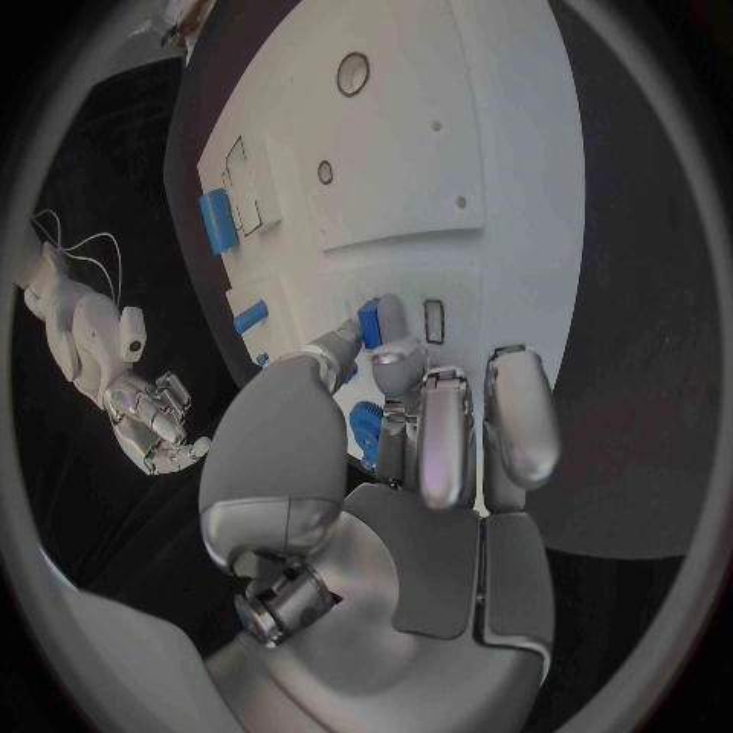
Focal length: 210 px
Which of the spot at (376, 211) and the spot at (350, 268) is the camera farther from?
the spot at (350, 268)
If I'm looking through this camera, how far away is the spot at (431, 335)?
approximately 0.125 m
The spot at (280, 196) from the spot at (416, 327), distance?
approximately 0.139 m
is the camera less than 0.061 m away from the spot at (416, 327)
no
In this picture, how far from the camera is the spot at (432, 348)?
approximately 0.129 m
